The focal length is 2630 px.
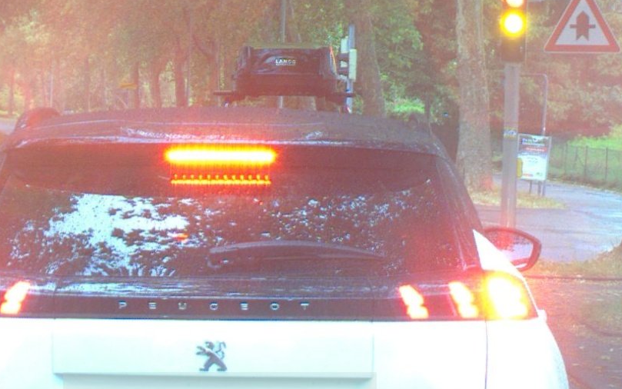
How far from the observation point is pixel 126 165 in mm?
6301

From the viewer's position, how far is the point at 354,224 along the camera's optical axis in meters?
5.99

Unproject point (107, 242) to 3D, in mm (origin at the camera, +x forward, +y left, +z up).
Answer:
(5996, 462, -109)

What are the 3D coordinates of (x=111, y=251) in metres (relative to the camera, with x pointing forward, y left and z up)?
(6.03, 0.46, -0.13)

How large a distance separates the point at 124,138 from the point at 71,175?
0.15 meters

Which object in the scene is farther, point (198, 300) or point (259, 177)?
point (259, 177)

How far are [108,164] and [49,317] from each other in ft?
1.40

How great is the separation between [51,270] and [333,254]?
25.5 inches

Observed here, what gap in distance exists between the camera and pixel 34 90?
6008 millimetres

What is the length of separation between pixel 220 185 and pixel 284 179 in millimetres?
301

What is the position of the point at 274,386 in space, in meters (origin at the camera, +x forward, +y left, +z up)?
(5.95, 0.08, -0.43)

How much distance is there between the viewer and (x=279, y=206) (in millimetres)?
5990

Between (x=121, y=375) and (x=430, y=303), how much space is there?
719 millimetres

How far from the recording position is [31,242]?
600 centimetres

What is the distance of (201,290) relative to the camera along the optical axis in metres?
6.06

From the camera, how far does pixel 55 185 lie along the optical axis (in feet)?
20.2

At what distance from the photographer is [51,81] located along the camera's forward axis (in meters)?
6.01

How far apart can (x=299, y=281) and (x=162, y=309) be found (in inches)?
12.5

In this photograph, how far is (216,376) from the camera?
595cm
